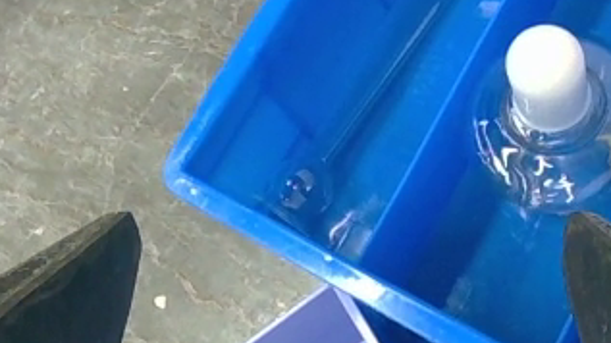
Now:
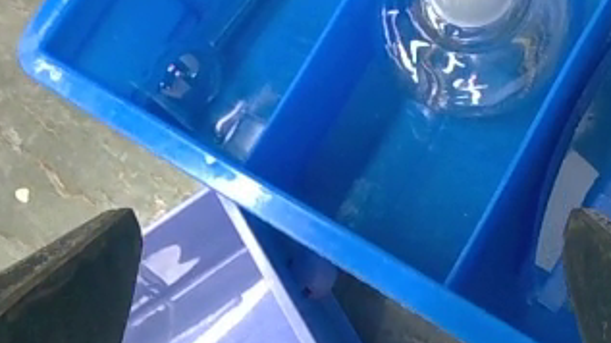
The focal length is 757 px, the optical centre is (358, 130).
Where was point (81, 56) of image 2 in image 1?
[215, 175]
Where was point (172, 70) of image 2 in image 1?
[290, 184]
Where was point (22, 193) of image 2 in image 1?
[160, 300]
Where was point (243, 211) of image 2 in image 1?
[358, 303]
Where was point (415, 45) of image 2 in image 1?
[505, 151]
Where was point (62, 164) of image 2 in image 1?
[195, 273]
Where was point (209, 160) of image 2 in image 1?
[327, 259]
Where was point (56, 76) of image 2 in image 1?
[195, 191]
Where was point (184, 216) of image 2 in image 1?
[302, 314]
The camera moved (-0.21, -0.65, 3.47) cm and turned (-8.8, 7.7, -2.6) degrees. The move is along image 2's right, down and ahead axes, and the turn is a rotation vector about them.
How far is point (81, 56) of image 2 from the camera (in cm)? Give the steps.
Same point in image 1: (215, 175)
Lens distortion: small
Without the rotation = (215, 175) rotated by (8.8, -7.7, 2.6) degrees = (106, 49)
Parallax in x = 106 - 81 = 25 px
Pixels from centre = 106 - 358 = -252 px
Depth = (focal length * move right - pixels from centre * move ahead) / parallax = (757 * (-0.21) - (-252) * 3.47) / 25 = (-158.97 - (-874.44)) / 25 = 715.47 / 25 = 28.6 cm
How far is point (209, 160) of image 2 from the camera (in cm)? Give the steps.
Same point in image 1: (327, 259)
Lens distortion: small
Without the rotation = (327, 259) rotated by (8.8, -7.7, 2.6) degrees = (222, 139)
Parallax in y = 139 - 160 = -21 px
Pixels from centre = 139 - 130 = 9 px
Depth = (focal length * move down - pixels from centre * move ahead) / parallax = (757 * (-0.65) - 9 * 3.47) / (-21) = (-492.05 - 31.23) / (-21) = -523.28 / (-21) = 24.9 cm
